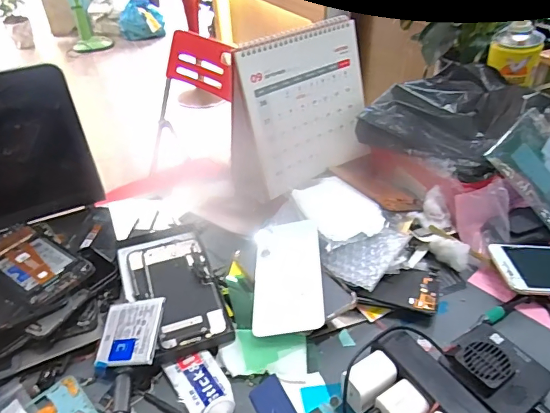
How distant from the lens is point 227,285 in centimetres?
50.6

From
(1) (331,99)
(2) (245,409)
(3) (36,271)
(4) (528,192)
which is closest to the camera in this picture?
(2) (245,409)

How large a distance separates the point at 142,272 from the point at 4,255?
162 millimetres

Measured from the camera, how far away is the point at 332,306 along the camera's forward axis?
45.3cm

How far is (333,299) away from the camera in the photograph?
1.507ft

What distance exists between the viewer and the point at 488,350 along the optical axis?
39.9 centimetres

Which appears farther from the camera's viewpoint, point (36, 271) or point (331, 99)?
point (331, 99)

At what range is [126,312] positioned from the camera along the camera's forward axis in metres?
0.454

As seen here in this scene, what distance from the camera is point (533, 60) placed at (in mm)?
598

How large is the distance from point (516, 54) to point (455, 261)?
0.304 meters

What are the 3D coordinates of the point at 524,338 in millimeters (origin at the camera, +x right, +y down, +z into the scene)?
(271, 142, 472)

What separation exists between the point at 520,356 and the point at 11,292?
516 millimetres

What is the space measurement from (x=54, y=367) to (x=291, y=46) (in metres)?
0.467

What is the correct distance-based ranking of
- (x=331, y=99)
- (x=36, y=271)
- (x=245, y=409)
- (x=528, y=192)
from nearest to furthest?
1. (x=245, y=409)
2. (x=36, y=271)
3. (x=528, y=192)
4. (x=331, y=99)

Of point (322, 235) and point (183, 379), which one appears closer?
point (183, 379)

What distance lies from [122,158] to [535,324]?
2.450 m

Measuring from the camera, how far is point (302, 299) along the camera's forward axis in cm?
46.3

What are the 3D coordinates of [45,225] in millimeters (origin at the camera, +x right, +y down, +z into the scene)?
(-309, 26, 586)

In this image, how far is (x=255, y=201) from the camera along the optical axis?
631mm

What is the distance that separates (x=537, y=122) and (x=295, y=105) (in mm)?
321

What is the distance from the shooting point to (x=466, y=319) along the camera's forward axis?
1.561ft

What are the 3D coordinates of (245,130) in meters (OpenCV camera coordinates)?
(-0.040, -0.104, 0.595)

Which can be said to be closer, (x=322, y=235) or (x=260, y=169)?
(x=322, y=235)
